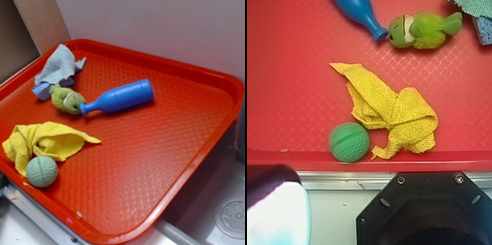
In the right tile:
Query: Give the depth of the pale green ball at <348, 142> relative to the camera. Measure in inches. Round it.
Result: 10 inches
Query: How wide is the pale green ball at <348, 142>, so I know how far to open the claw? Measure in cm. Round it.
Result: 4 centimeters
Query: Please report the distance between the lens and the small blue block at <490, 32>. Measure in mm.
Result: 287 millimeters
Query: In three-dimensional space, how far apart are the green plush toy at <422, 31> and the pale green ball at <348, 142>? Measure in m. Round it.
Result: 0.14 meters
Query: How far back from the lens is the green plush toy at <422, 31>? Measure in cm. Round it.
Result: 28 centimeters
